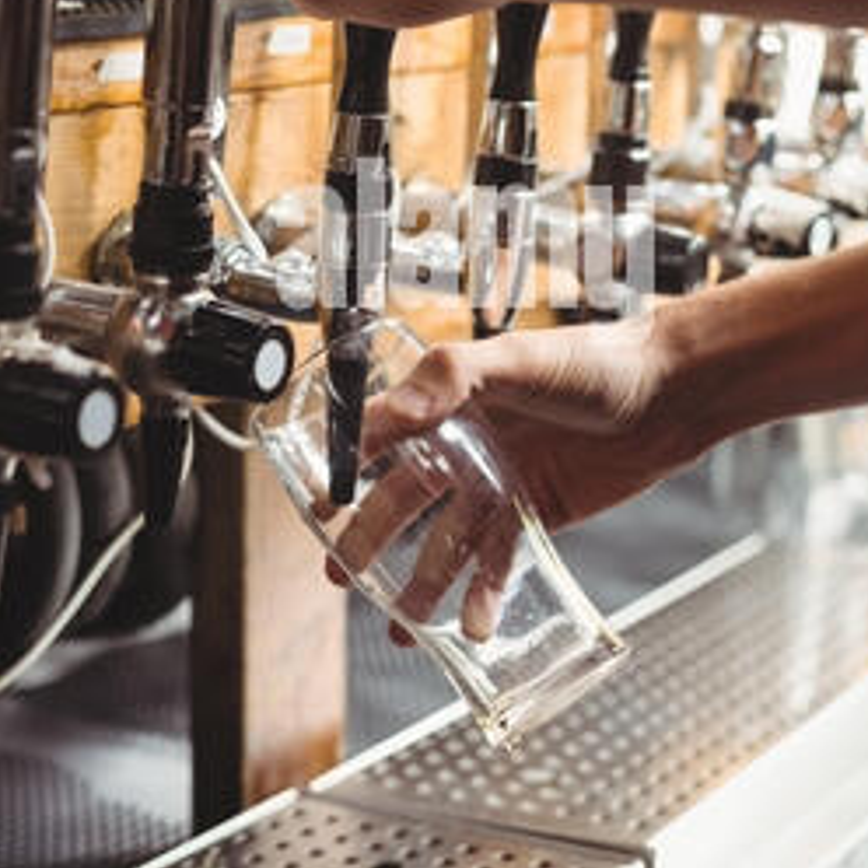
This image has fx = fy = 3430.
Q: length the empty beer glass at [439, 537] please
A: 15.0 cm.
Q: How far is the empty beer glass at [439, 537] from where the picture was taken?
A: 119.6 cm.
